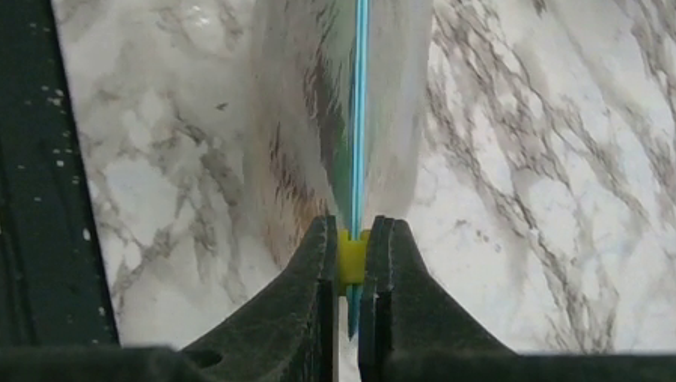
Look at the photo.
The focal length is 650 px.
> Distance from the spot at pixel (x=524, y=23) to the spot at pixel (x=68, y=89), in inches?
approx. 14.1 in
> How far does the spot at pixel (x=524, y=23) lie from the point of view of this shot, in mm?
approx. 538 mm
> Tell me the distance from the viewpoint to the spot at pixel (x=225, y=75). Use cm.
approx. 45.9 cm
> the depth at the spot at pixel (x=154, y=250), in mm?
approx. 430 mm
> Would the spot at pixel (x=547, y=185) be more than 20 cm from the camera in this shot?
yep
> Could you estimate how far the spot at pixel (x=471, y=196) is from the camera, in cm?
approx. 49.8 cm
